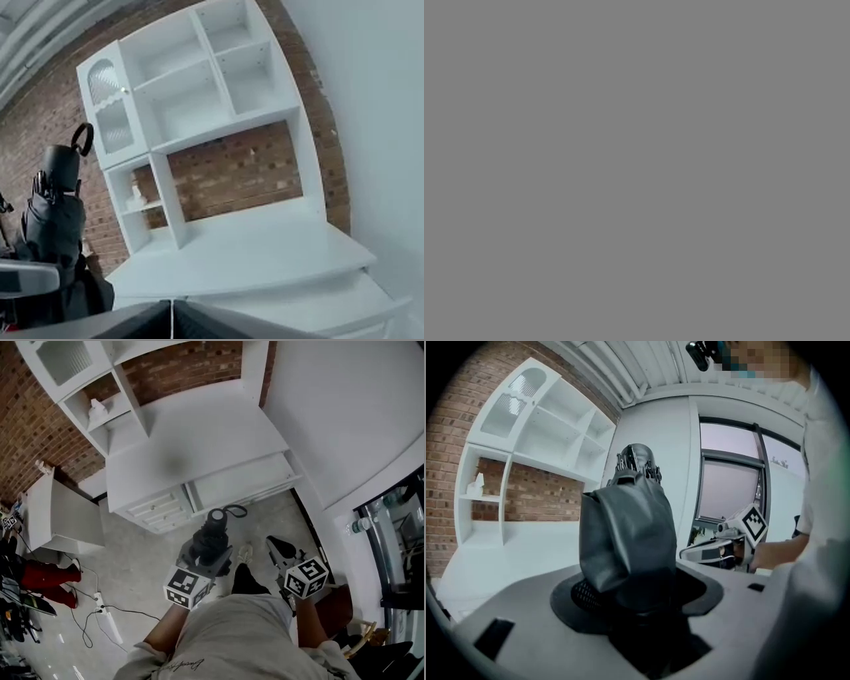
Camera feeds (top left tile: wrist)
Distance of the drawer at x=318, y=308 relative to point x=201, y=260? -> approx. 0.48 m
How far away does the drawer at x=318, y=308 sit from the point where this was shot? -> approx. 0.45 m
What's the z-distance of the umbrella at x=56, y=219 from the camera? -> approx. 0.14 m
How far does point x=213, y=141 sit from the umbrella at x=56, y=219? -> approx. 1.10 m
Need depth of point x=72, y=83 from the camera. -> approx. 1.32 m
the depth at point x=213, y=141? -> approx. 1.21 m
How far does point x=155, y=224 lie from the point of view of this shot? -> approx. 1.25 m
What is the Euclidean distance between point x=21, y=200 and point x=54, y=289? -> approx. 2.35 m
